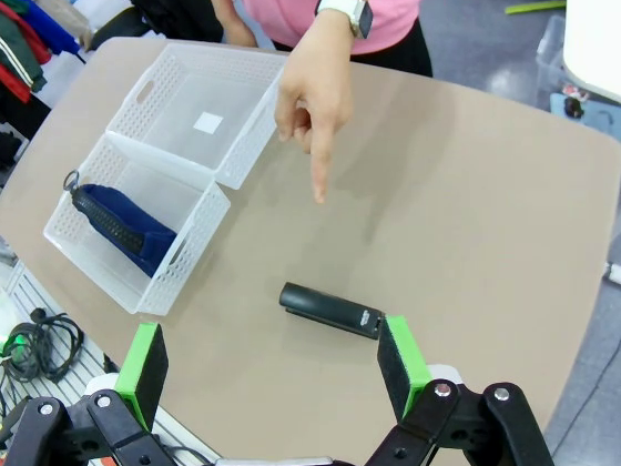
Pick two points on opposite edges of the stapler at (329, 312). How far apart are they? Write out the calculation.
Physical size ≈ 3.3 cm
Opposite edges: (326, 325), (335, 296)
Apparent size = sqrt((335 - 326)^2 + (325 - 296)^2) = 30 px
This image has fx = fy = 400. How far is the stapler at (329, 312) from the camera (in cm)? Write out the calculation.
Depth = focal length * physical size / apparent size = 400 * 3.3 / 30 = 44.0 cm
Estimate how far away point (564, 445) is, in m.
0.890
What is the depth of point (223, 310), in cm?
52.6
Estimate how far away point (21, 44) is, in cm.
148.5
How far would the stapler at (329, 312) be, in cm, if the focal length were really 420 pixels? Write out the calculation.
Depth = focal length * physical size / apparent size = 420 * 3.3 / 30 = 46.2 cm
